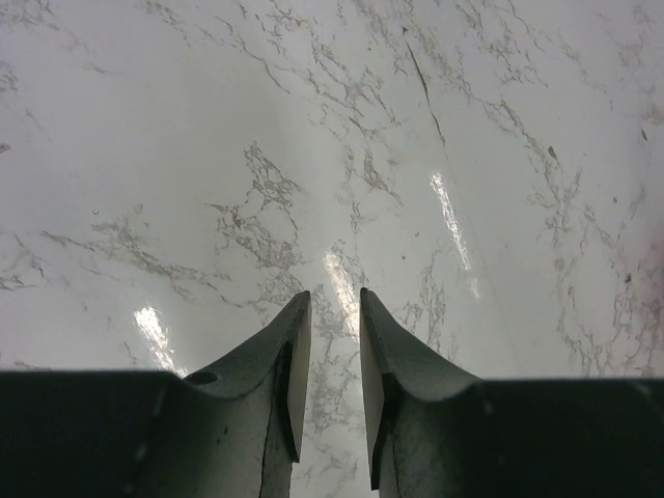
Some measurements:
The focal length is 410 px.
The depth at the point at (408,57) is 32.9 centimetres.
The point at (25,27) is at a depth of 24.4 centimetres.
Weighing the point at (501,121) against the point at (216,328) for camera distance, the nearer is the point at (216,328).
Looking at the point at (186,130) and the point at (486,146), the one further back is the point at (486,146).
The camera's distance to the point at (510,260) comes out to 37.1 centimetres.
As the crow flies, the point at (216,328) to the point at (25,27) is 22.1 centimetres.
